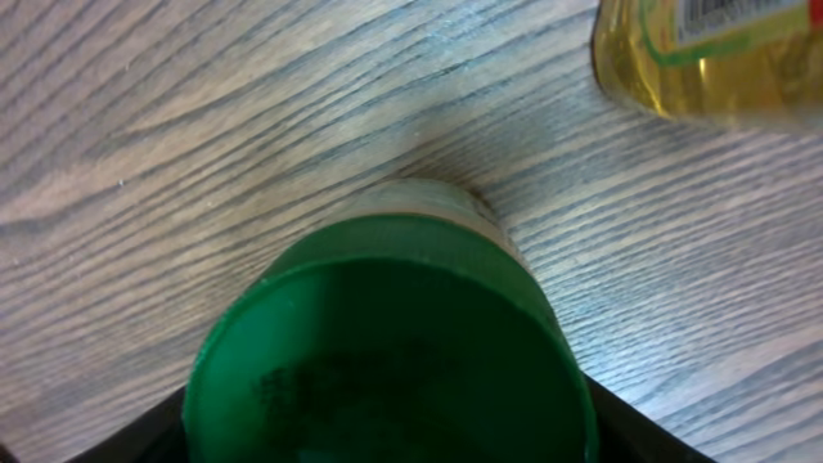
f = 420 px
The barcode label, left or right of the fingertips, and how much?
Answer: Right: 55 millimeters
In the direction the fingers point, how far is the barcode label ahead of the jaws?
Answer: 16 millimeters
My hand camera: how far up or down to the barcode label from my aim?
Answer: Up: 74 millimeters
